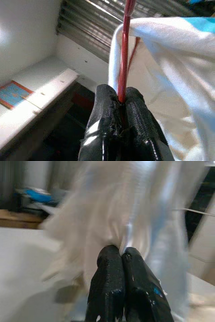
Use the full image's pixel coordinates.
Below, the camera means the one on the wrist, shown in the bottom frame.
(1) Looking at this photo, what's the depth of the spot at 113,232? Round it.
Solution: Seen from the camera, the spot at 113,232 lies at a depth of 9 cm.
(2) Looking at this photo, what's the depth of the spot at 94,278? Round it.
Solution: Seen from the camera, the spot at 94,278 lies at a depth of 6 cm.
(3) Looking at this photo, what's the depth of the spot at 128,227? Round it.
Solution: Seen from the camera, the spot at 128,227 lies at a depth of 9 cm.
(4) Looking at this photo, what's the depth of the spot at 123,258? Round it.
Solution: Seen from the camera, the spot at 123,258 lies at a depth of 8 cm.
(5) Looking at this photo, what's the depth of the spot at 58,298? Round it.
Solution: Seen from the camera, the spot at 58,298 lies at a depth of 27 cm.
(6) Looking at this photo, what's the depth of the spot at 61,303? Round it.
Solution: Seen from the camera, the spot at 61,303 lies at a depth of 26 cm.
